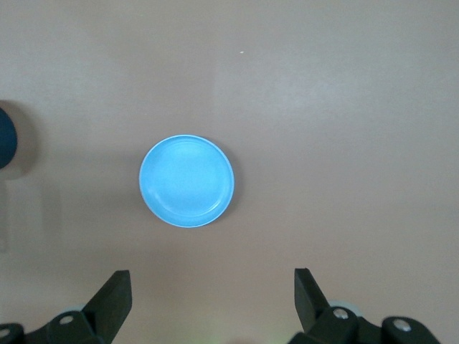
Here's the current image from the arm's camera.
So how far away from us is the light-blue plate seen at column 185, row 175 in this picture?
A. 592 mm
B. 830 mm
A
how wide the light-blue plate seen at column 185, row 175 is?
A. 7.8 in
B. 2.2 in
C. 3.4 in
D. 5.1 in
A
